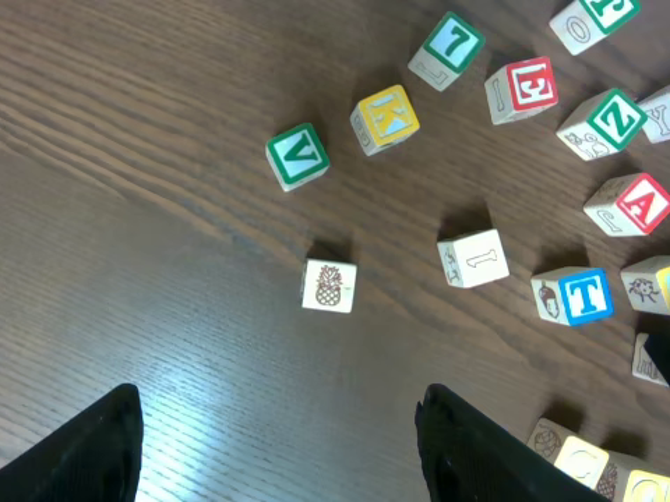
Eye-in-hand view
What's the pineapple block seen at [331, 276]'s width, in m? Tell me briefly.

Somewhere near 0.031 metres.

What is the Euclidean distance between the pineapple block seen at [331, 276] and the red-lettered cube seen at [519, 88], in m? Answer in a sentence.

I get 0.166 metres.

